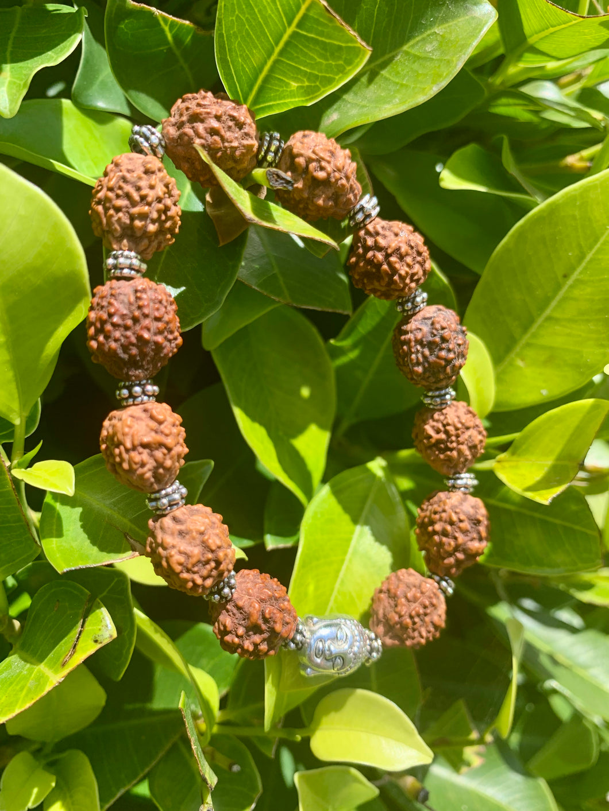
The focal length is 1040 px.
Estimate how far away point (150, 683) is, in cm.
19.2
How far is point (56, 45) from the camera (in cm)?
17.1
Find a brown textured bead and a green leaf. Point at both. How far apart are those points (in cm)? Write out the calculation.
Brown textured bead: at (135, 205), depth ≈ 16.7 cm
Green leaf: at (282, 396), depth ≈ 20.1 cm
Gap in the image plane ≈ 3.8 cm
Depth gap = 20.1 - 16.7 = 3.4 cm
Distance = sqrt(gap in the image plane^2 + depth gap^2) = sqrt(3.8^2 + 3.4^2) = 5.1 cm
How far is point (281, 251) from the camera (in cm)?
19.1
